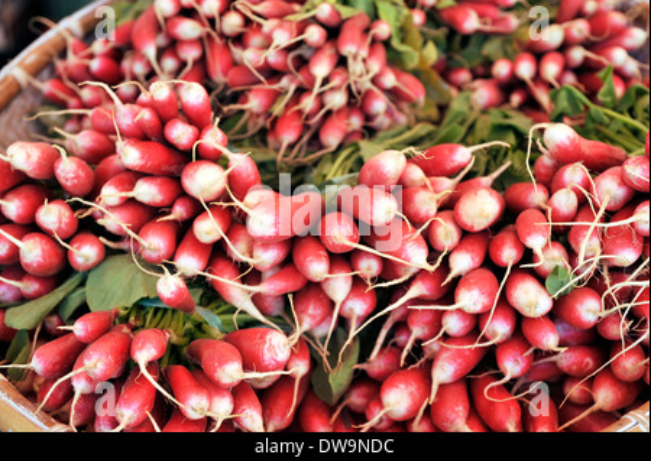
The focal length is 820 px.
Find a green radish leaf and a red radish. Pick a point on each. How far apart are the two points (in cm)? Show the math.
Green radish leaf: at (339, 373), depth ~ 55.2 cm
Red radish: at (449, 158), depth ~ 56.3 cm
Gap in the image plane ~ 16.4 cm
Depth gap = 56.3 - 55.2 = 1.1 cm
Distance = sqrt(gap in the image plane**2 + depth gap**2) = sqrt(16.4**2 + 1.1**2) = 16.4 cm
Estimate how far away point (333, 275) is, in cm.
51.4
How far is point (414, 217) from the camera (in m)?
0.533
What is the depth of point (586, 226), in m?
0.513
